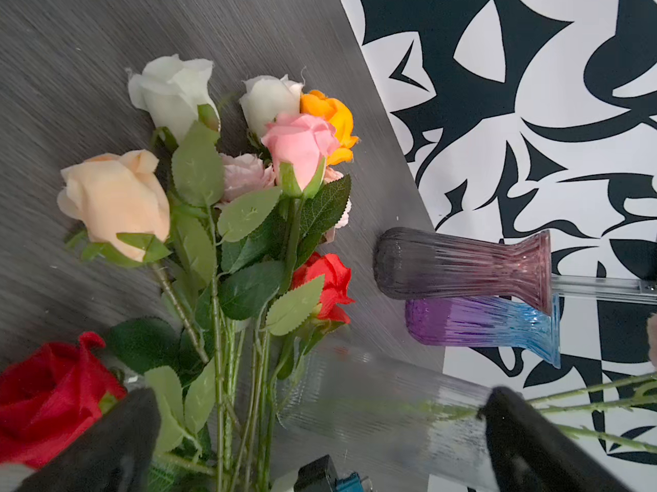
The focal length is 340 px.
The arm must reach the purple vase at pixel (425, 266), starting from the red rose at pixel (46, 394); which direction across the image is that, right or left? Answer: Right.
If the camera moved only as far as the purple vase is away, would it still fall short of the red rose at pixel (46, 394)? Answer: No.
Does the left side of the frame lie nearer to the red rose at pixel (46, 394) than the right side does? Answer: Yes.
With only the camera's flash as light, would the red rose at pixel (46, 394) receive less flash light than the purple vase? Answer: No.
